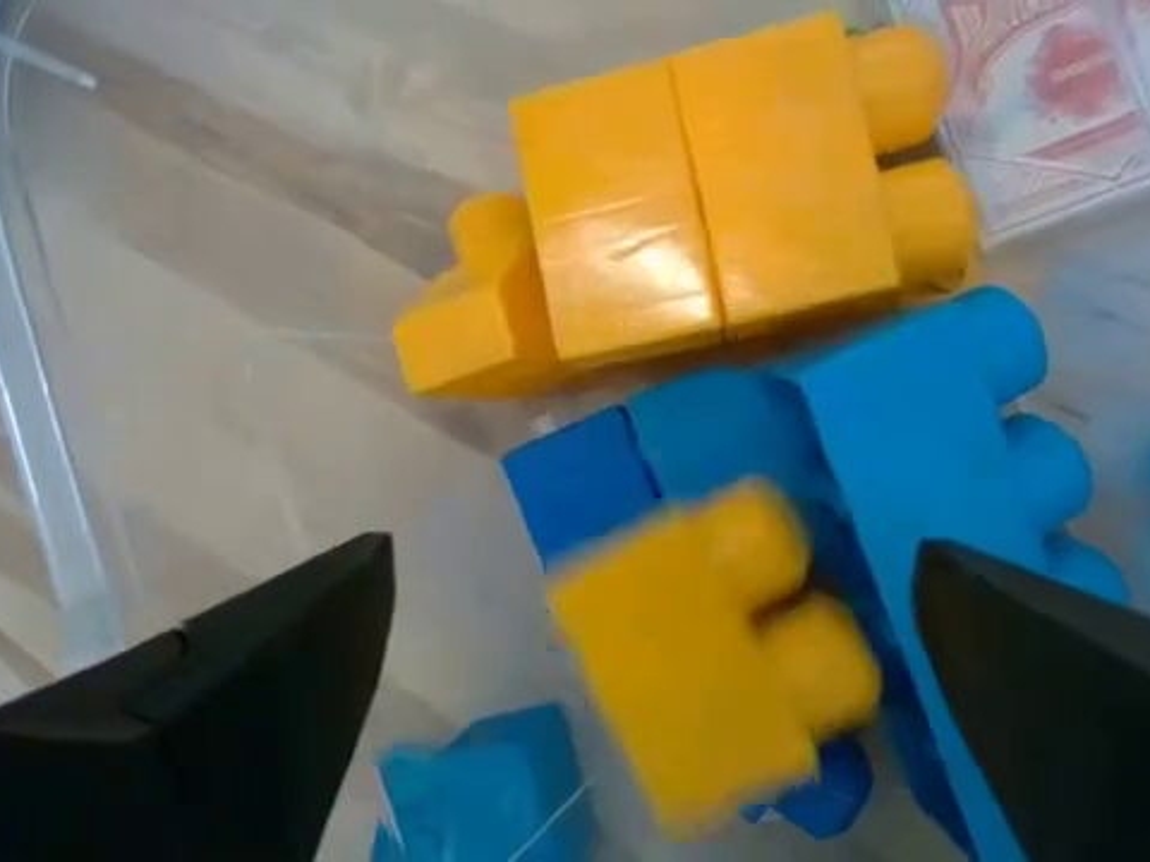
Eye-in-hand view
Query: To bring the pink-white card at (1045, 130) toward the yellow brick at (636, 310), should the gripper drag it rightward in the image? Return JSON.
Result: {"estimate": "no"}
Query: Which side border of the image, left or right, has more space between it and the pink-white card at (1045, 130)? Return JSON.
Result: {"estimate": "left"}
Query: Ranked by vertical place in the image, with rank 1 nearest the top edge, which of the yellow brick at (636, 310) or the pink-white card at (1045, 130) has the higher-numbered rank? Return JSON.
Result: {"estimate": "the yellow brick"}
